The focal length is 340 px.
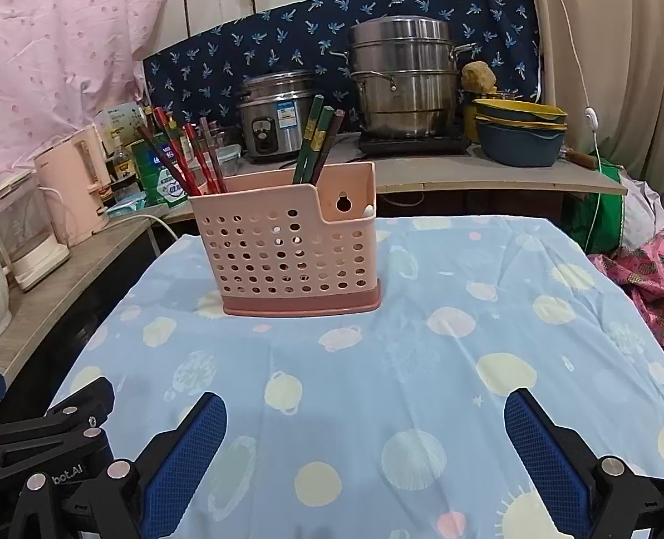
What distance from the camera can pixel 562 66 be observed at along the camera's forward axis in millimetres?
776

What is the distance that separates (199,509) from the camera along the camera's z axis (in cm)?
19.2

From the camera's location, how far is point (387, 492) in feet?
0.629

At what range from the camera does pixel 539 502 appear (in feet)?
0.514

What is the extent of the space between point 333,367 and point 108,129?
118.0 centimetres

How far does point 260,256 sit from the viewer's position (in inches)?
13.50

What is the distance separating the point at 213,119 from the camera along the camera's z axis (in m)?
1.196

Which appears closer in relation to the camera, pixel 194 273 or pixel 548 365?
pixel 548 365

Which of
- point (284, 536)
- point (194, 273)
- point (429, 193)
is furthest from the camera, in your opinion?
point (429, 193)

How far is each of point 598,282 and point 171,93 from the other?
143.4cm

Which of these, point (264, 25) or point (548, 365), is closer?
point (548, 365)

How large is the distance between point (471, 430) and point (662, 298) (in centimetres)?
76.1

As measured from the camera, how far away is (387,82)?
0.723m

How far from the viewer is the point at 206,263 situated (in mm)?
501

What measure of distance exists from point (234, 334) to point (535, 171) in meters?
0.703

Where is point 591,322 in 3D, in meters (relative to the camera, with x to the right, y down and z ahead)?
(0.271, 0.051, 0.285)

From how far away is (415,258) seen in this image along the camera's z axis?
434mm

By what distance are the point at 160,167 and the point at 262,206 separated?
55.5cm

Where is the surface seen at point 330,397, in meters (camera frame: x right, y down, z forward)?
(-0.002, 0.103, 0.267)

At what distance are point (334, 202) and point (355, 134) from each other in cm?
89.3

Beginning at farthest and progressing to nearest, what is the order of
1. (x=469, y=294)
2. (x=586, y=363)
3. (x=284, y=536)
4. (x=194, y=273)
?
(x=194, y=273) > (x=469, y=294) > (x=586, y=363) > (x=284, y=536)

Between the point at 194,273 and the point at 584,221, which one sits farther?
the point at 584,221

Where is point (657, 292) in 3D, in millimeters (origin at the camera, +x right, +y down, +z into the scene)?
(770, 35, 549)
